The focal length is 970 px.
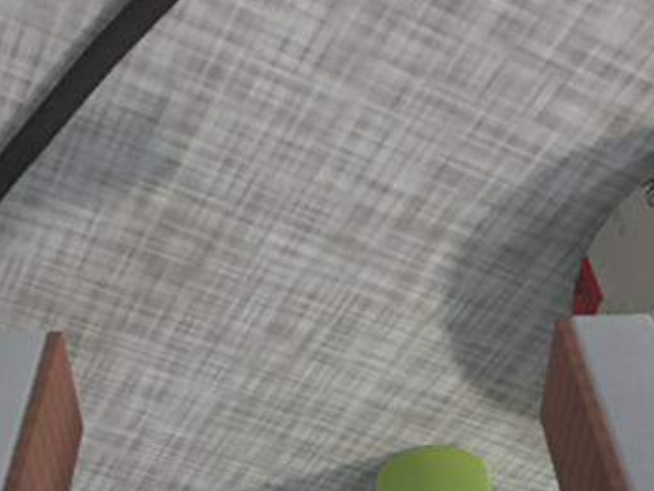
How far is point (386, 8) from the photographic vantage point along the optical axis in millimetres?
160

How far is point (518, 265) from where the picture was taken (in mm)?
199

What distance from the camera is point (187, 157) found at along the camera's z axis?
0.178 m

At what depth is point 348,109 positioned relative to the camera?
17.3 centimetres

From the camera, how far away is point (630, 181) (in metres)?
0.186
